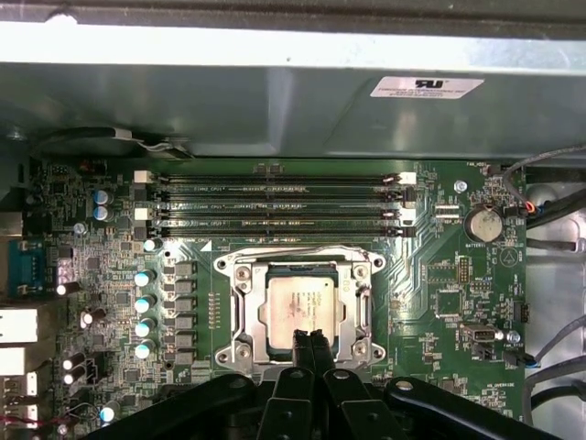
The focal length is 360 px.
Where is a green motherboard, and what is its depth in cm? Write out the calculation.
Location: (426, 234)
Edge pixels: (47, 287), (523, 289)
Size in the image = √((523 - 47)² + (289 - 287)²) = 476 px
Physical size ≈ 29.4 cm
Depth = focal length · physical size / size in the image = 360 · 29.4 / 476 = 22.2 cm
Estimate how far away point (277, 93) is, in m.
0.12
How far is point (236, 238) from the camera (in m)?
0.22
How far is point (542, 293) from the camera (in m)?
0.25
